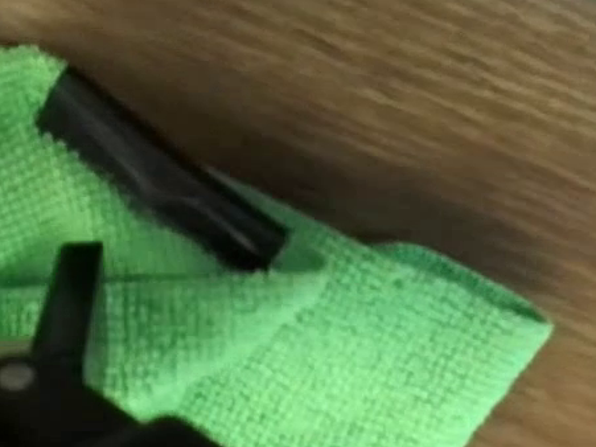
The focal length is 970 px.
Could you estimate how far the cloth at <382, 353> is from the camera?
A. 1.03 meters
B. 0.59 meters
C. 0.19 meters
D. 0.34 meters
C. 0.19 meters
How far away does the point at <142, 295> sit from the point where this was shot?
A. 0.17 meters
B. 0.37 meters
A. 0.17 meters
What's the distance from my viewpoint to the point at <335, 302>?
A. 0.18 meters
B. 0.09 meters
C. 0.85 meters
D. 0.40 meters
A. 0.18 meters
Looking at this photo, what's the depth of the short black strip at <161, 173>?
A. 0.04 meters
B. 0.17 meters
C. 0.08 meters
B. 0.17 meters
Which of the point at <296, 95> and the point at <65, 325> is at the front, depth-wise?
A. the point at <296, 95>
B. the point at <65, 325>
B. the point at <65, 325>
